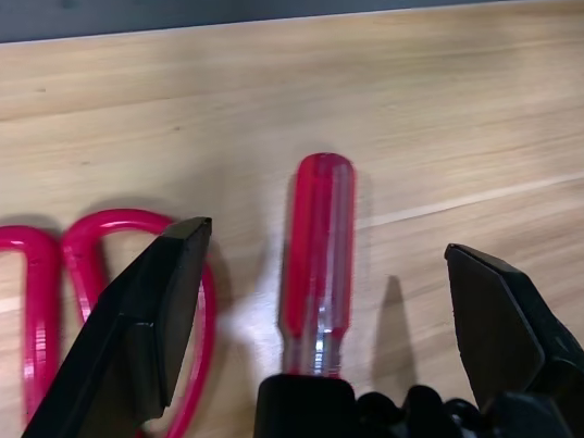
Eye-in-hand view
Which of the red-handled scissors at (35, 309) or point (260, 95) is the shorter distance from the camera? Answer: The red-handled scissors at (35, 309)
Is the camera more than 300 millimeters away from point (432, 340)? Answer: No
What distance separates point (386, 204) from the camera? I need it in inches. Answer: 6.4 inches
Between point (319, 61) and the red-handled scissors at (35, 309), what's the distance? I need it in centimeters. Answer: 14.0 centimeters
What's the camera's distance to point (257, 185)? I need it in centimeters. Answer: 16.2 centimeters
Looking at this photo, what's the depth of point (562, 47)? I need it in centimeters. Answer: 19.2 centimeters
